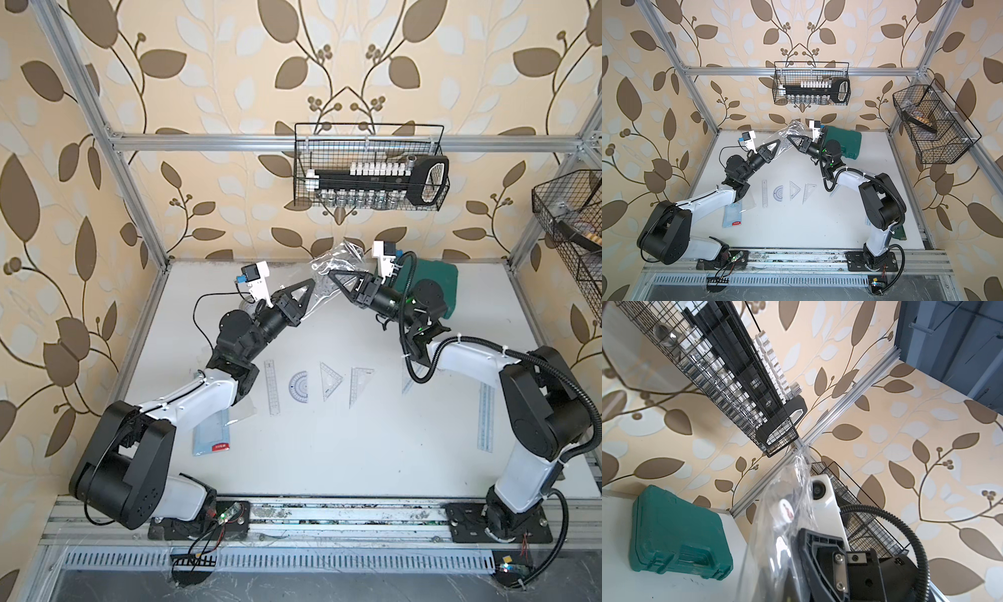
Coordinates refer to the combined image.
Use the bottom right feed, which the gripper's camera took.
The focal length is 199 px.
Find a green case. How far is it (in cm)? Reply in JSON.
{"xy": [676, 532], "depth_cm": 44.7}
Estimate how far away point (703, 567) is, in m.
0.466
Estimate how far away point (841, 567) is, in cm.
18.1
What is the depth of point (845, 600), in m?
0.167
